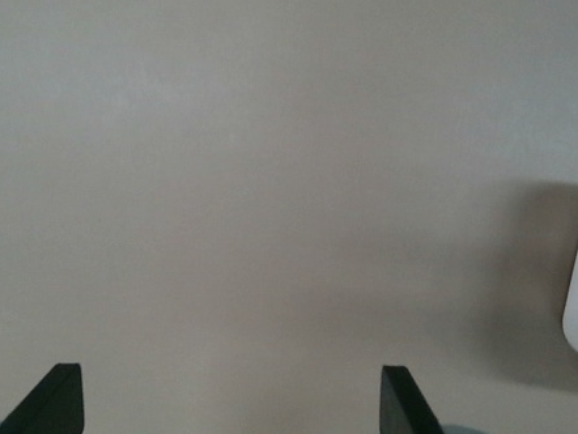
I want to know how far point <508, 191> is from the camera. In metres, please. It's roughly 0.646 metres from the lens.
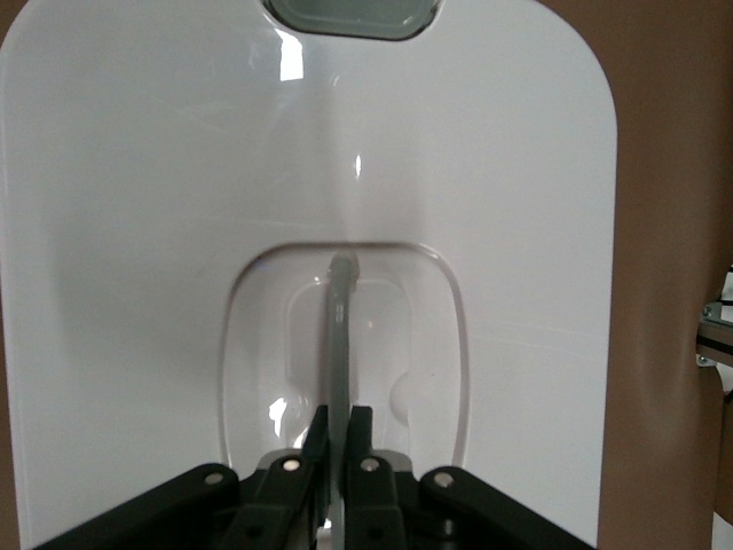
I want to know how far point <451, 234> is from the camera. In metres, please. It's roughly 0.254 metres from the lens.
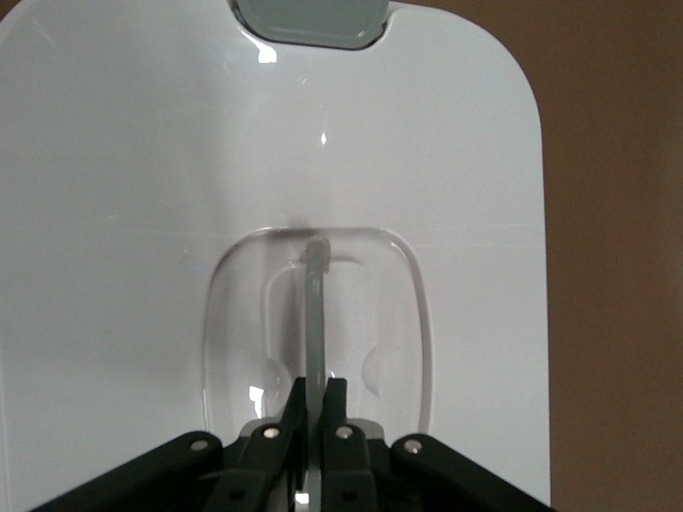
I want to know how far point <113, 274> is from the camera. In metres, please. It's roughly 0.150 metres from the lens.
